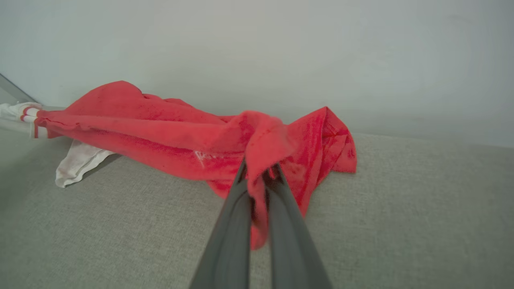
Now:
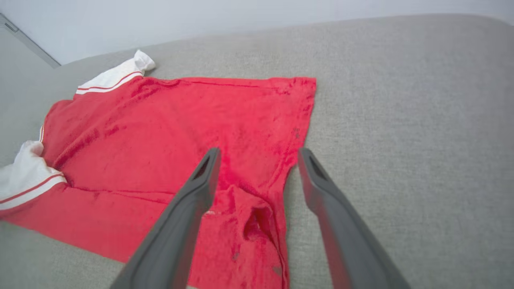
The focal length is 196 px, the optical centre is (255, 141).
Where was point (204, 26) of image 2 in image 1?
[175, 93]
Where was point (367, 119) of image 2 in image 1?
out of view
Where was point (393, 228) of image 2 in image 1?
out of view
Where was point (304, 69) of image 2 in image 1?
out of view
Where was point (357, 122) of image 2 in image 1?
out of view
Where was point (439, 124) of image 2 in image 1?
out of view
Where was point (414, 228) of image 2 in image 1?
out of view
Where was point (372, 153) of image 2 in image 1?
out of view
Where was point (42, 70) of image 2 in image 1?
out of view
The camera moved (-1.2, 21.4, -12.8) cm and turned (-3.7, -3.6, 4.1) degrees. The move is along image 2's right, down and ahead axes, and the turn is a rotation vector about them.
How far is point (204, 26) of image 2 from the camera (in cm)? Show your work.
Same point in image 1: (175, 93)
Lens distortion: small
Without the rotation = (175, 93) rotated by (3.7, 3.6, -4.1) degrees = (184, 86)
Parallax in y = 86 − 26 = 60 px
Pixels from centre = 86 − 141 = -55 px
Depth = (focal length × move down − pixels from centre × move ahead) / parallax = (196 × 21.4 − (-55) × (-12.8)) / 60 = (4194.4 − 704) / 60 = 3490.4 / 60 = 58.2 cm
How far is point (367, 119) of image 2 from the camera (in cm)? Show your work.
Same point in image 1: out of view, so can't triangulate
Depth by eye ≈ 20.5 cm
